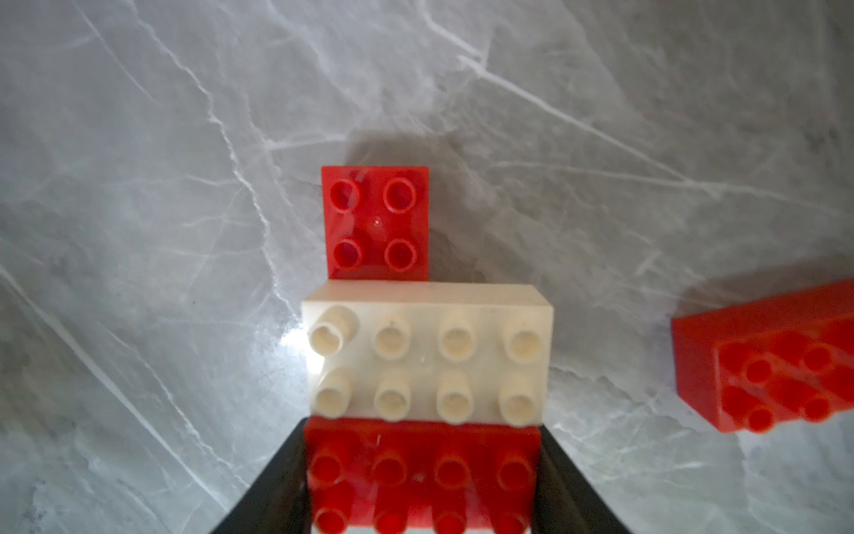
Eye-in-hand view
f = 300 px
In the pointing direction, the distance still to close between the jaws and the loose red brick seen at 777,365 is 0.8 cm.
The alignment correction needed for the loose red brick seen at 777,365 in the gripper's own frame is 10.8 cm to the right and 2.1 cm up.
